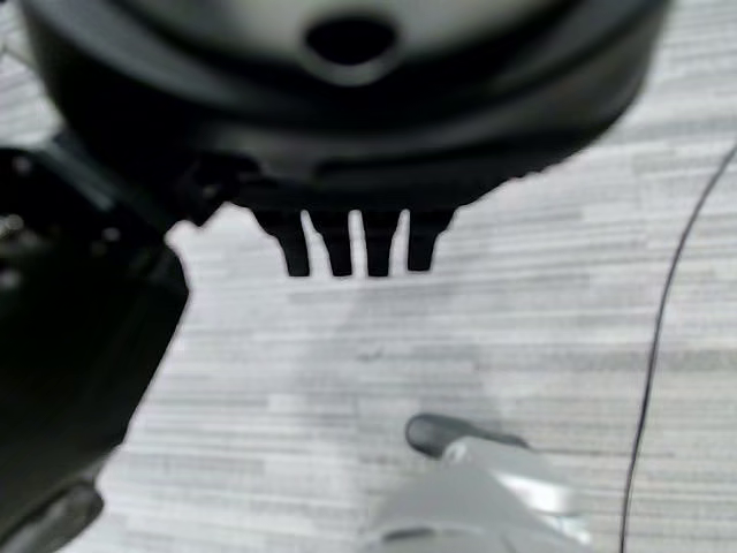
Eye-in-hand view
Q1. What's farther from the viewpoint: the spot at (454, 277) or the spot at (244, 245)? Answer in JSON.
A1. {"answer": "spot at (244, 245)"}

Q2. How far does the spot at (521, 424) lie from the point of view of this shot in millimeters? Answer in JSON.
A2. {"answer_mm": 563}

Q3. Report the depth value at the spot at (602, 431). [millimeters] Answer in JSON.
A3. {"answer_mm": 538}

